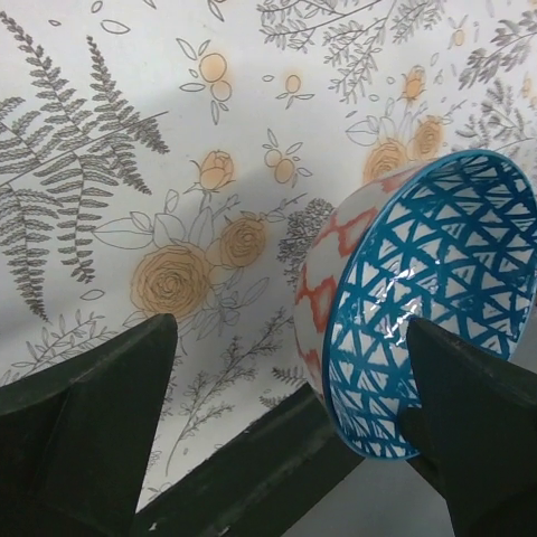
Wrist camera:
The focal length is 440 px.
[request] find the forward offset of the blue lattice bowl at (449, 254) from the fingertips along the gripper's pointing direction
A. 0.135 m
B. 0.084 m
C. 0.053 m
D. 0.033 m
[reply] C
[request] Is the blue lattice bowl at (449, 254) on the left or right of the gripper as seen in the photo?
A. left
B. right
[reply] B
